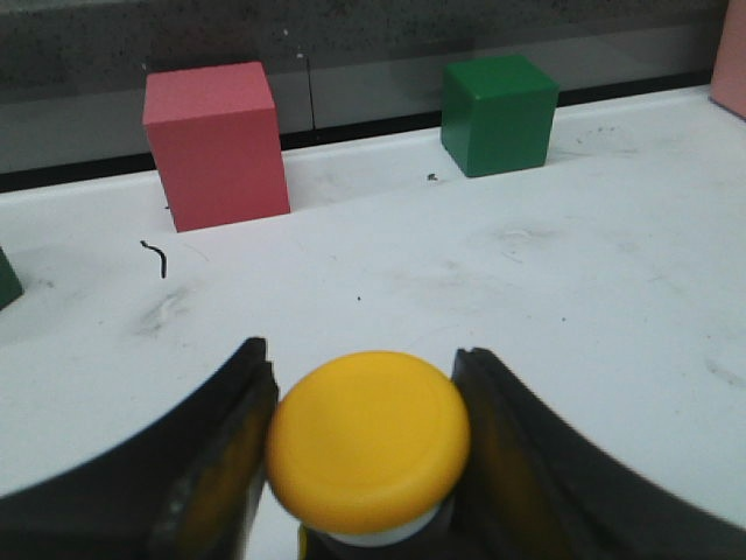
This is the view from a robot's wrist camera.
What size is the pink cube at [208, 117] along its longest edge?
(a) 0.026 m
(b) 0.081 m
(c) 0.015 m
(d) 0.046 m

b

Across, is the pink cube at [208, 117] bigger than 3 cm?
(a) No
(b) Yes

b

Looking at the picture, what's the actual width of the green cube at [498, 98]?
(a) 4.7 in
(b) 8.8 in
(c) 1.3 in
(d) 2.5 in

d

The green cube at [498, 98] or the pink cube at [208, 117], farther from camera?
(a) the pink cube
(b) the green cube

b

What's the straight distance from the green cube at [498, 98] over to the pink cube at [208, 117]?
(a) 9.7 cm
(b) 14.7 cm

b

